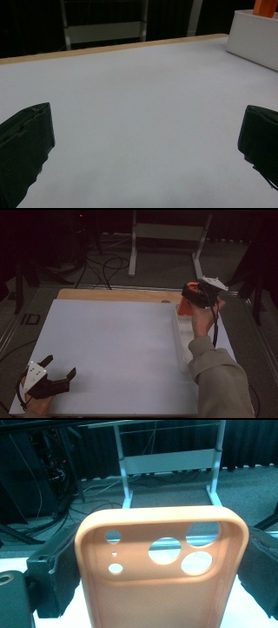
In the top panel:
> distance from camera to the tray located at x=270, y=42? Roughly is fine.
40cm
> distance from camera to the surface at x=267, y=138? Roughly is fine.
8cm
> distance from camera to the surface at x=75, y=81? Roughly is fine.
32cm
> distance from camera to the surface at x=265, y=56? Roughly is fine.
42cm
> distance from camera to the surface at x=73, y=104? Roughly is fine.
26cm
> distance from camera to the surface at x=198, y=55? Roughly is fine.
46cm
